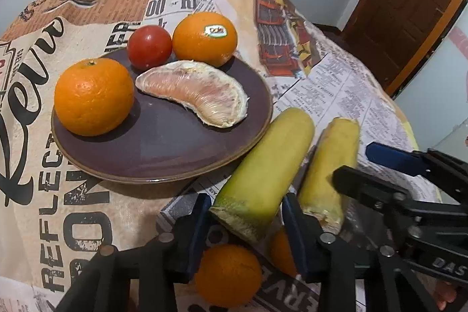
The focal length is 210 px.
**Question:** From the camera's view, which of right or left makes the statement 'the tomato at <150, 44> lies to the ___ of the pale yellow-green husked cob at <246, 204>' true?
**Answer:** Left.

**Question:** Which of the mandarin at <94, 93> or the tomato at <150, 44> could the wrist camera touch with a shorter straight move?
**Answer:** The mandarin.

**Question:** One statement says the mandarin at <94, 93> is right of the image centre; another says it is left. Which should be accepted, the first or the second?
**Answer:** The second.

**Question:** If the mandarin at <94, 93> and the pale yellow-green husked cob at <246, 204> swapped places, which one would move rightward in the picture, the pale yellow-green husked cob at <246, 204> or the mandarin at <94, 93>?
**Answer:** The mandarin.

